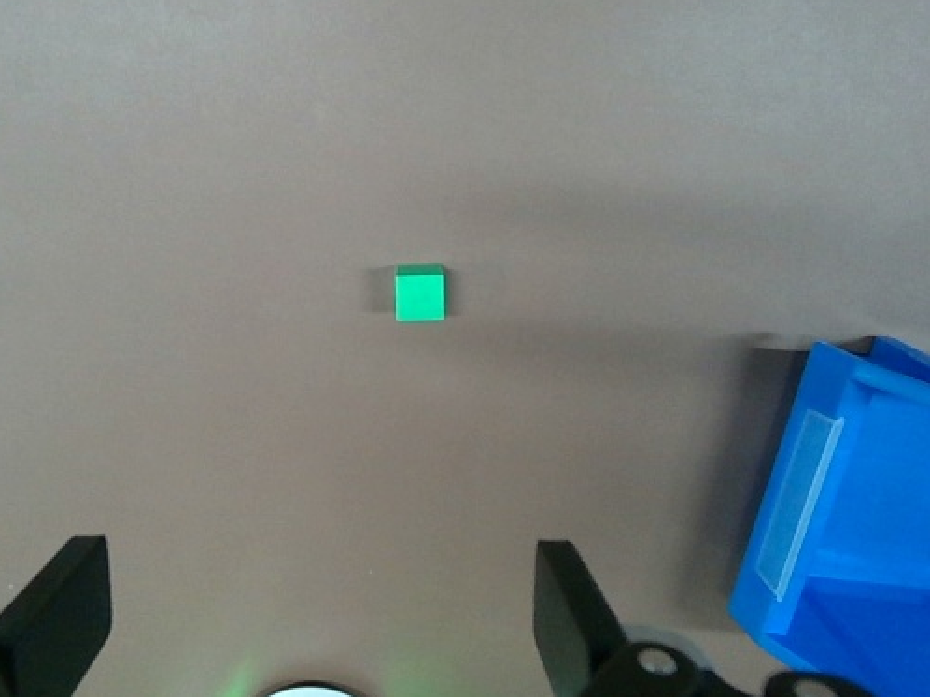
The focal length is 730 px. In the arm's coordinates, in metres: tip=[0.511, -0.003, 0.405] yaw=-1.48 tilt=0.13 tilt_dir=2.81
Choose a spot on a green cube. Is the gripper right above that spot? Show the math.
Green cube: pixel (419, 296)
Spot straight below the gripper: (382, 293)
Gap right in the picture ≈ 0.026 m
Gap up in the picture ≈ 0.000 m
Picture right, in the arm's axes = (cos(yaw), sin(yaw)) = (cos(-1.48), sin(-1.48)) = (0.091, -0.996)
Picture up, in the arm's axes = (-sin(yaw), cos(yaw)) = (0.996, 0.091)
Move = gap right × picture right + gap up × picture up = 0.026 × (0.091, -0.996) + 0.000 × (0.996, 0.091) = (0.002, -0.026) m
New position = tip + move = (0.511, -0.003) + (0.002, -0.026) = (0.513, -0.029) m
Length of the move = √(0.002² + (-0.026)²) = 0.026 m
Lined up (within 0.02 m)? 0.026 ≥ 0.02, so no
